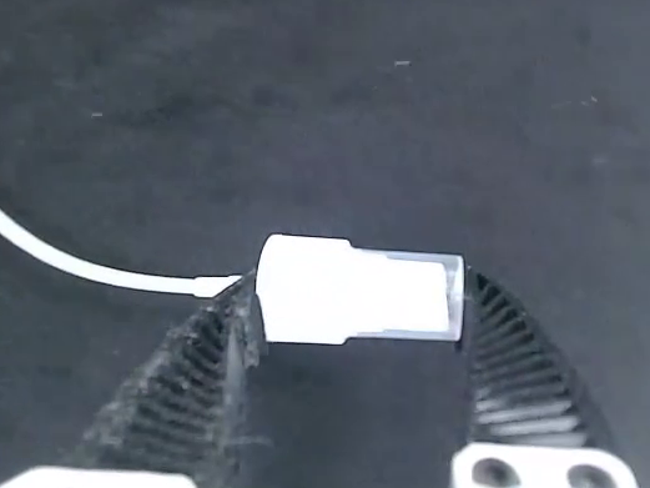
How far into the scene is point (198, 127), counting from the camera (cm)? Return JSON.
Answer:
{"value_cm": 15.4}
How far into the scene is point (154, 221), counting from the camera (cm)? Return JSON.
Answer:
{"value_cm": 15.4}
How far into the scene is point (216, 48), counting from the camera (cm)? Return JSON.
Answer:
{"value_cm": 15.2}
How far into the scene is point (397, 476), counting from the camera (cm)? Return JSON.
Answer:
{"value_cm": 19.5}
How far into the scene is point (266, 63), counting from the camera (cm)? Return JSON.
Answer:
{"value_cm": 15.8}
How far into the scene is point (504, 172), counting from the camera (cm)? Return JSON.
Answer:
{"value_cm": 19.0}
